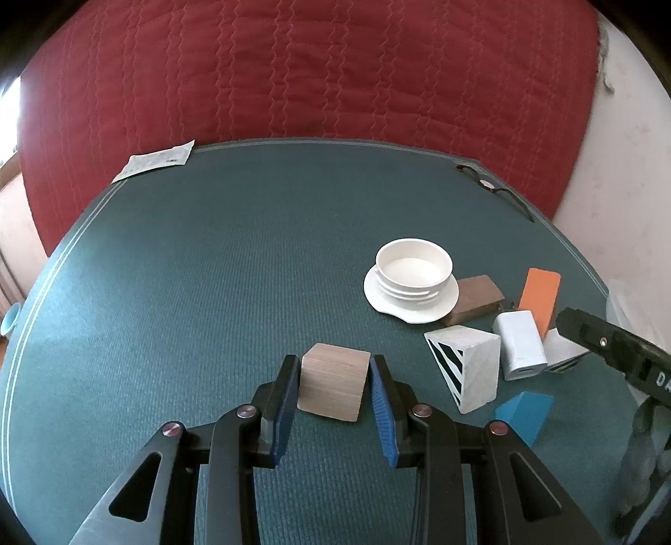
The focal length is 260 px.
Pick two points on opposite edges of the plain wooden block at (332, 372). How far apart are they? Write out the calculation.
Physical size ≈ 3.4 cm
Edges: (324, 416), (338, 346)
Size in the image = sqrt((338 - 324)^2 + (416 - 346)^2) = 71 px
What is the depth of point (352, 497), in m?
0.09
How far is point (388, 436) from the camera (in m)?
0.08
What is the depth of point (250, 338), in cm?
14.1
